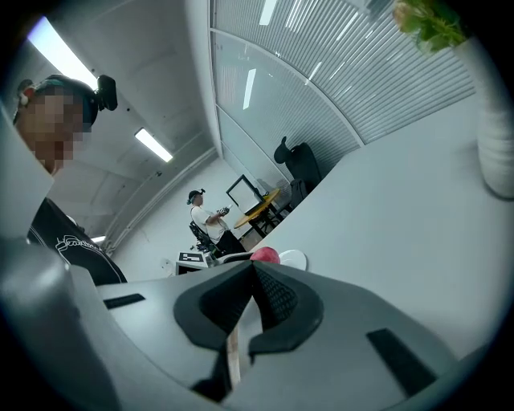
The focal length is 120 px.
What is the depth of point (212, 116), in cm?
200.9
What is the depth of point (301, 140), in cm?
100.5
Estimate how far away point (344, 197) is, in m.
0.38
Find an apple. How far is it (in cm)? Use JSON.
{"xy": [267, 255], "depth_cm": 26.5}
